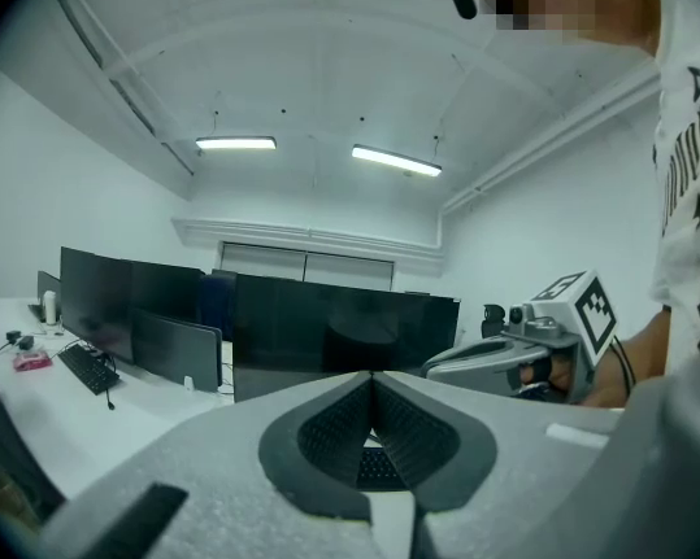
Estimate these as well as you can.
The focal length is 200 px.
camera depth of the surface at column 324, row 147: 2.849 meters
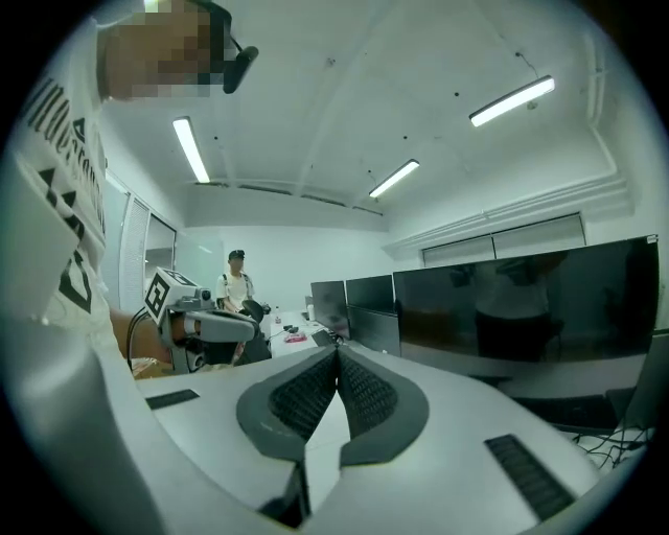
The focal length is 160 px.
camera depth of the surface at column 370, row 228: 4.485 meters
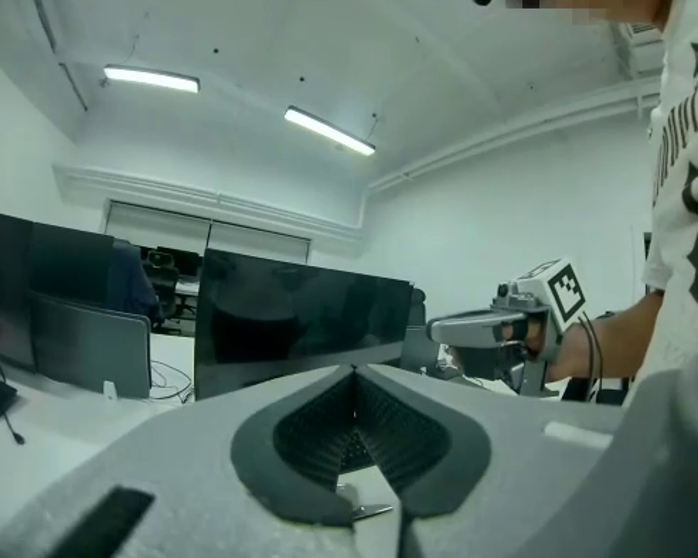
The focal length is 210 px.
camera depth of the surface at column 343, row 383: 0.099 meters
